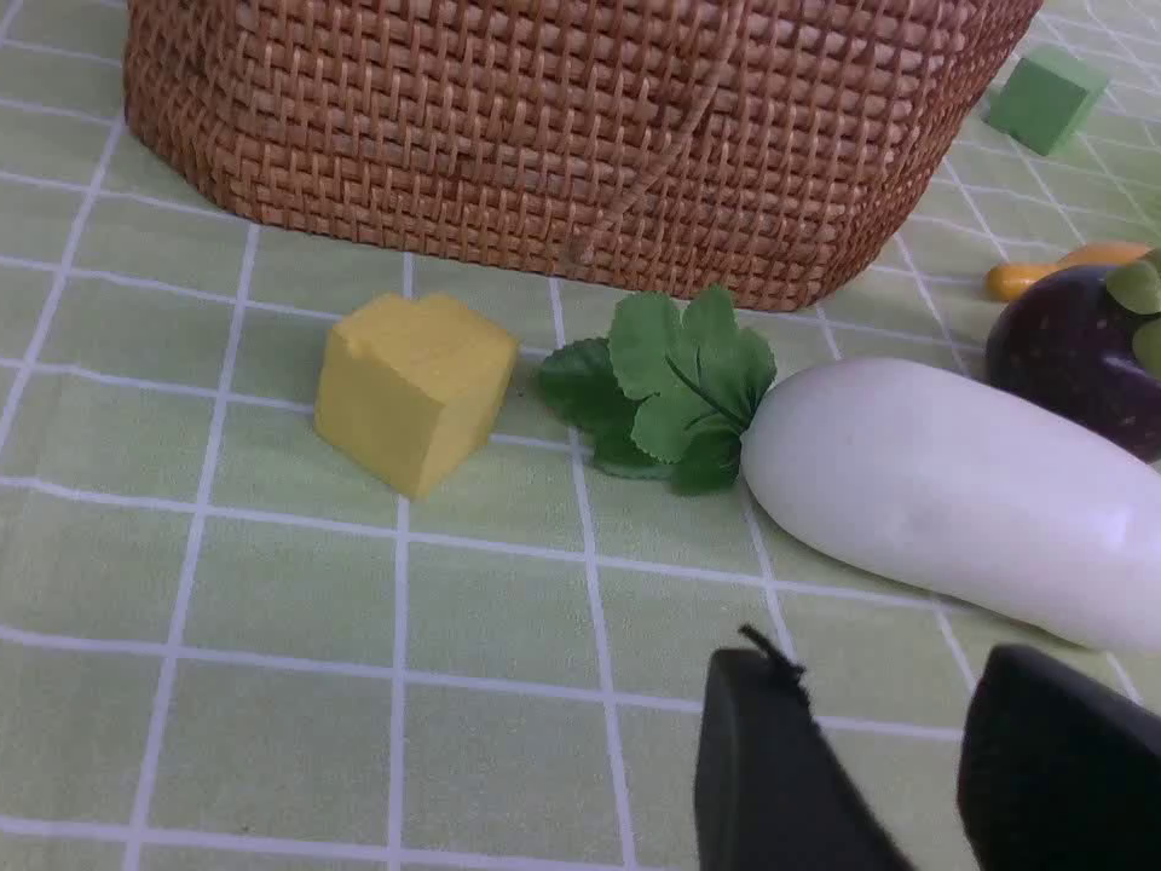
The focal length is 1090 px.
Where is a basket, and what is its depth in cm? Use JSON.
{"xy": [671, 146], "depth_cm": 30.7}
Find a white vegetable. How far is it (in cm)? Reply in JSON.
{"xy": [957, 491], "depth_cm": 25.4}
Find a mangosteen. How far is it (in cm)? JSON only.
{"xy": [1102, 342], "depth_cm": 31.3}
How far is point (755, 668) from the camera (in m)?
0.109
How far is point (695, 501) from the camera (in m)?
0.285
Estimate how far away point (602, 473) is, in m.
0.282
